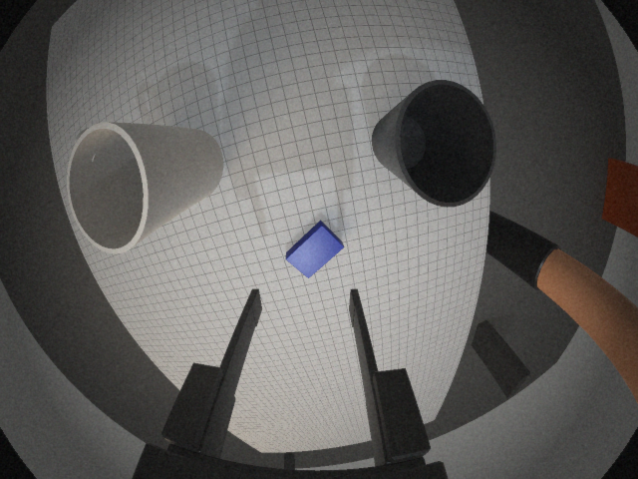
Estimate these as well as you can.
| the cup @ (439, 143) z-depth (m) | 0.169 |
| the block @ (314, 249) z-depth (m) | 0.206 |
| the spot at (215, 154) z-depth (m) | 0.165 |
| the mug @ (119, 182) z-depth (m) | 0.118 |
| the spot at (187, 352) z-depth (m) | 0.271 |
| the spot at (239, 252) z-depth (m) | 0.218 |
